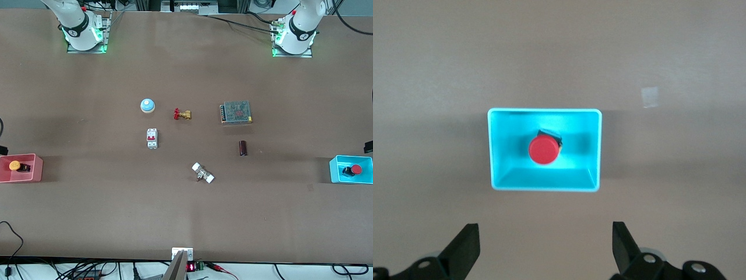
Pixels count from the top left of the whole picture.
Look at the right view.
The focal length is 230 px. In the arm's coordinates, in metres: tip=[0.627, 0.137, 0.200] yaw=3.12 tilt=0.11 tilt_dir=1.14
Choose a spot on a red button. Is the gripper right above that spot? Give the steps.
Red button: pixel (544, 150)
Where the gripper would land: (560, 156)
Error right in the picture ≈ -0.017 m
Error up in the picture ≈ 0.029 m
Picture right, in the arm's axes = (cos(yaw), sin(yaw)) = (cos(3.12), sin(3.12)) = (-1.000, 0.022)
Picture up, in the arm's axes = (-sin(yaw), cos(yaw)) = (-0.022, -1.000)
Move = error right * picture right + error up * picture up = -0.017 * (-1.000, 0.022) + 0.029 * (-0.022, -1.000) = (0.016, -0.029) m
New position = tip + move = (0.627, 0.137) + (0.016, -0.029) = (0.643, 0.108) m
Distance to move = sqrt(0.016^2 + (-0.029)^2) = 0.033 m
Lined up (within 0.02 m)? 0.033 >= 0.02, so no
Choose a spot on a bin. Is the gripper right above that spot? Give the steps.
Bin: pixel (545, 110)
Where the gripper would land: (560, 156)
Error right in the picture ≈ -0.016 m
Error up in the picture ≈ 0.078 m
Picture right, in the arm's axes = (cos(yaw), sin(yaw)) = (cos(3.12), sin(3.12)) = (-1.000, 0.022)
Picture up, in the arm's axes = (-sin(yaw), cos(yaw)) = (-0.022, -1.000)
Move = error right * picture right + error up * picture up = -0.016 * (-1.000, 0.022) + 0.078 * (-0.022, -1.000) = (0.014, -0.078) m
New position = tip + move = (0.627, 0.137) + (0.014, -0.078) = (0.641, 0.059) m
Distance to move = sqrt(0.014^2 + (-0.078)^2) = 0.079 m
Lined up (within 0.02 m)? 0.079 >= 0.02, so no
